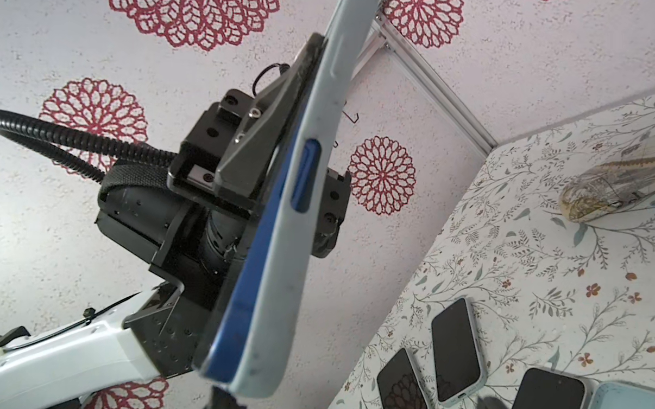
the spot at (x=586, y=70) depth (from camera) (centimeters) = 59.2
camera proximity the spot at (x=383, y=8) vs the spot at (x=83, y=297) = spot at (x=83, y=297)
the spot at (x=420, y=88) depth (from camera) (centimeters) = 86.9
